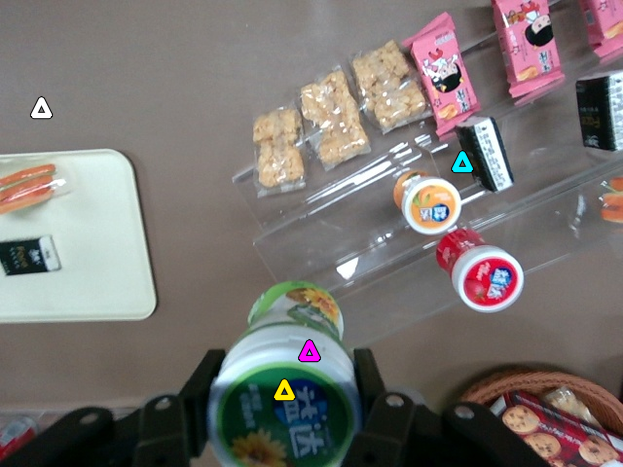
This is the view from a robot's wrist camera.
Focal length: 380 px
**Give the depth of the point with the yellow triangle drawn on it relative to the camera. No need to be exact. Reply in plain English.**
That's 124 mm.

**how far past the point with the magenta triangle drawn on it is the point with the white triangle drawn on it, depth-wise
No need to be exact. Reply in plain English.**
Looks like 400 mm.

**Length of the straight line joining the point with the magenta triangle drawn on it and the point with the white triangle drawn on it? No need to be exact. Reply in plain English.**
Around 598 mm.

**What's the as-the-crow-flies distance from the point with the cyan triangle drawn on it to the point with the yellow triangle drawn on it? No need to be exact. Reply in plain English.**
It comes to 463 mm.

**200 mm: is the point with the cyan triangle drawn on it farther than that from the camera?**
yes

